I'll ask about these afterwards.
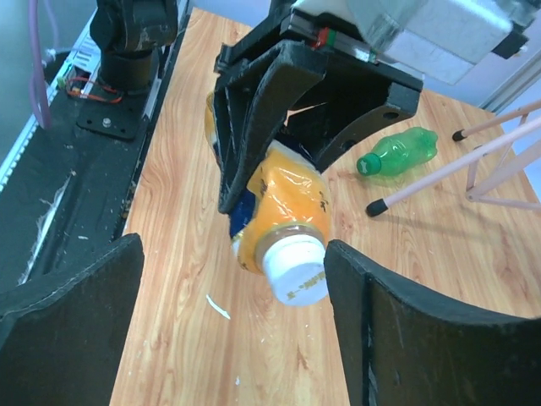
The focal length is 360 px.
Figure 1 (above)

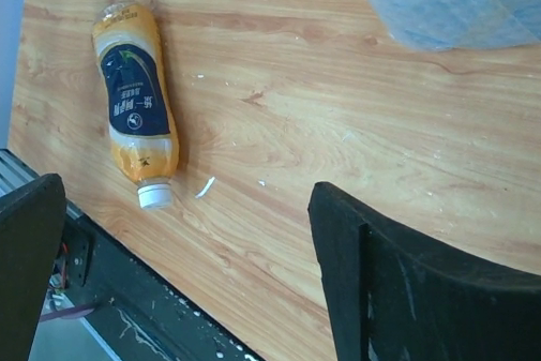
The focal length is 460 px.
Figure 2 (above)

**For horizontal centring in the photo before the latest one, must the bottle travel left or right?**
left

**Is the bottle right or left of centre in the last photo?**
left

